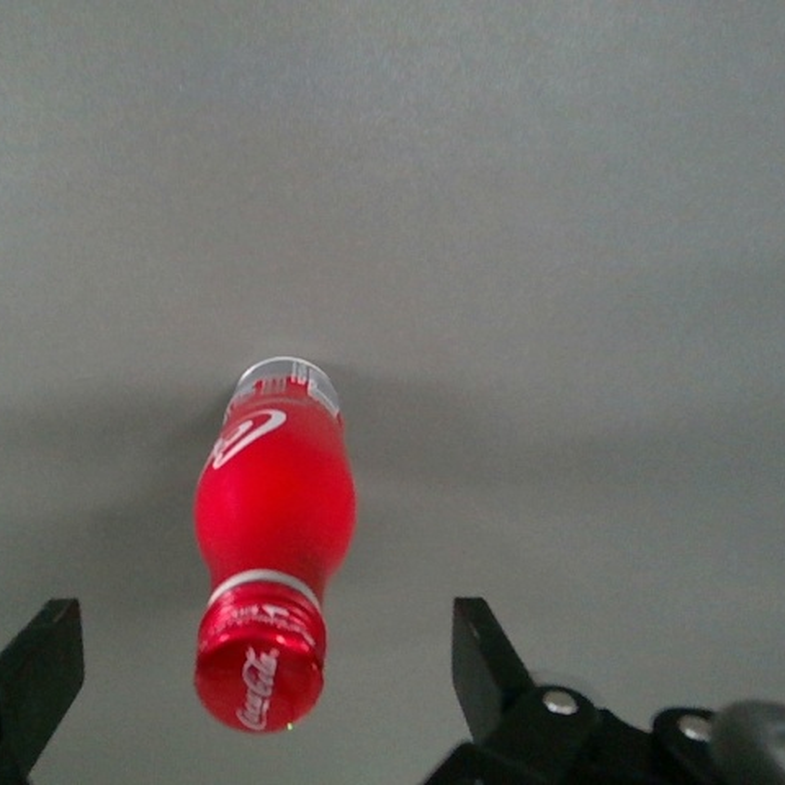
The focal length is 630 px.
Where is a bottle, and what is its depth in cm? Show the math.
Position in the image: (277, 486)
Edge pixels: (198, 544), (349, 544)
Size in pixels = 349 - 198 = 151 px
Real size ~ 4.1 cm
Depth = focal length * real size / size in pixels = 630 * 4.1 / 151 = 17.1 cm
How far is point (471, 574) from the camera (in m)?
0.326
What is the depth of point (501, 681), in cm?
10.5
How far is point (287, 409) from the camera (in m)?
0.210
